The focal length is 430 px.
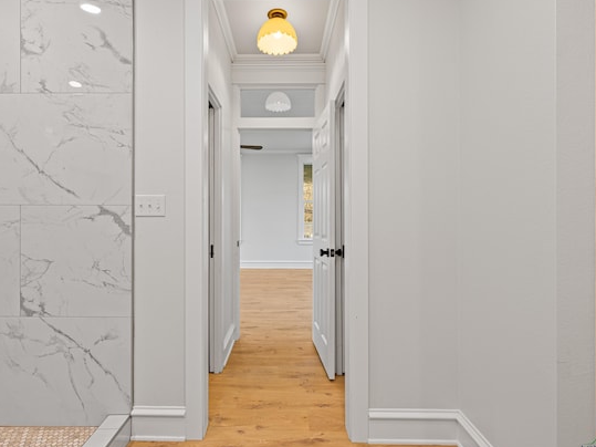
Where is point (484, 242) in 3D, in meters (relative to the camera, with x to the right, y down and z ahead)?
(0.77, 0.08, 1.85)

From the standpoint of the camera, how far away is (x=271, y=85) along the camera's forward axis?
3799mm

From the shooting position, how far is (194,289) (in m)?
2.08

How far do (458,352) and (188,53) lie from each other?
1.93 m

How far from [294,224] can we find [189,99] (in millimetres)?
6880

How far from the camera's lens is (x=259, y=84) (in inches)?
150

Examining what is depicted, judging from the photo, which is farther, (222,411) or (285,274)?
(285,274)

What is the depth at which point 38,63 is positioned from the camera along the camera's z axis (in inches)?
79.7

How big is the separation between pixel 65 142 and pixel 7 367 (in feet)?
3.72

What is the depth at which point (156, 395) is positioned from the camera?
2.09 metres

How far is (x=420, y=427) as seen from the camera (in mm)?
2110

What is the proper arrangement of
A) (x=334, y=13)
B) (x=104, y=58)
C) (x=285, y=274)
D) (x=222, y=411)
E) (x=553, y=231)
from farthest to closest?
1. (x=285, y=274)
2. (x=334, y=13)
3. (x=222, y=411)
4. (x=104, y=58)
5. (x=553, y=231)

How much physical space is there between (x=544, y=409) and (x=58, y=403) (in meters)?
2.08

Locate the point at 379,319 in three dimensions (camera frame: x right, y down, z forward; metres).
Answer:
(0.39, 0.46, 2.10)

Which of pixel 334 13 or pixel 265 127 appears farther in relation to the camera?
pixel 265 127

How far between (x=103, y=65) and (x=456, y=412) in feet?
7.77

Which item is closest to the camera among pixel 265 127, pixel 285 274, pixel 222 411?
pixel 222 411

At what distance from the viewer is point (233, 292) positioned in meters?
3.73

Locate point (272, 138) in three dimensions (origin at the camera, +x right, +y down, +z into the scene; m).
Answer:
(-0.47, -1.54, 7.86)

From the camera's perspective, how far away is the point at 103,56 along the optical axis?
2042 mm

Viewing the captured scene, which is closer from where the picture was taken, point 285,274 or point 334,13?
point 334,13

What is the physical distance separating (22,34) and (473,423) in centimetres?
276

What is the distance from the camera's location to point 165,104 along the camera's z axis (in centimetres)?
207
